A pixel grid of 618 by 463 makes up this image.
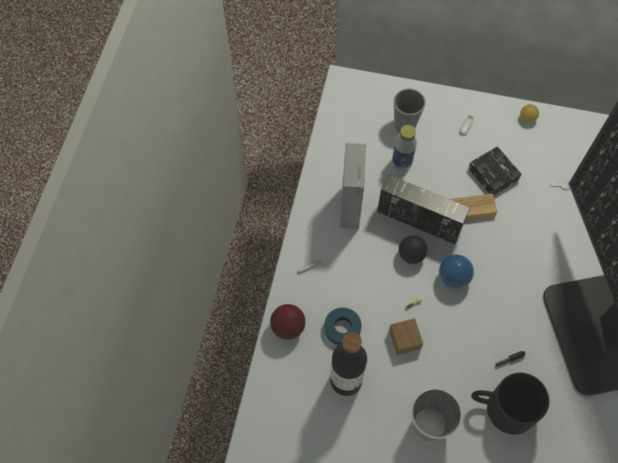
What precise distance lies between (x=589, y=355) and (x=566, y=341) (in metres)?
0.046

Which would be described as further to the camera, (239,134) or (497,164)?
(239,134)

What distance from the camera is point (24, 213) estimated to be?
2352mm

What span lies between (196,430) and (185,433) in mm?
30

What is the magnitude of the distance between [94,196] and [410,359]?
0.658 m

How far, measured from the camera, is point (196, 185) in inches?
70.19

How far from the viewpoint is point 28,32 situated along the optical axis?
2.648 meters

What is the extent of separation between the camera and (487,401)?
4.673 ft

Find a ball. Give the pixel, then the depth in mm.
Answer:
[412, 249], 1523 mm

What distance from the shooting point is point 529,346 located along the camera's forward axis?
1494mm

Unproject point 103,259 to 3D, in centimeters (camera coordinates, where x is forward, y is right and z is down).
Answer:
(128.1, -33.2, 4.5)

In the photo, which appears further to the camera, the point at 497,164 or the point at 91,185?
the point at 497,164

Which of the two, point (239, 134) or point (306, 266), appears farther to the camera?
point (239, 134)

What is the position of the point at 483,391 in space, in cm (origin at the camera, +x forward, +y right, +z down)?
(138.3, 30.3, 27.9)

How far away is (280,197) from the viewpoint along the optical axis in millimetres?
2373

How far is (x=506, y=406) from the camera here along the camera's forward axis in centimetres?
144.2

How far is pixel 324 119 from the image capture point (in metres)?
1.718

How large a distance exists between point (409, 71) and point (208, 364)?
938 millimetres
